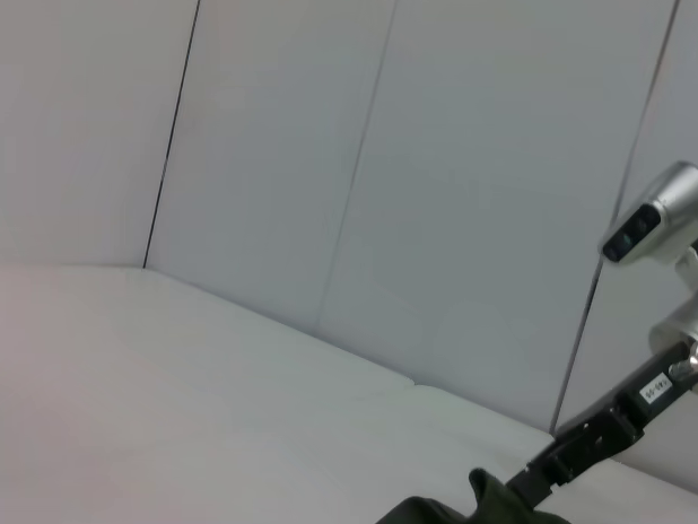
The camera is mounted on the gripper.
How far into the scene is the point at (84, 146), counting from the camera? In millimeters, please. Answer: Approx. 1050 millimeters
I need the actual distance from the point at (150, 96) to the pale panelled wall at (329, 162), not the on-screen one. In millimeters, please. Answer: Approx. 327 millimeters
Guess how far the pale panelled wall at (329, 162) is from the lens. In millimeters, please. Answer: Approx. 1033 millimeters
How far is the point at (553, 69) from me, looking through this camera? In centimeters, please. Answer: Approx. 86.0 centimeters
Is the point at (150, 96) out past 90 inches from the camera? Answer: Nope
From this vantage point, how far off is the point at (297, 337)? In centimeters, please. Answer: Approx. 101.3 centimeters
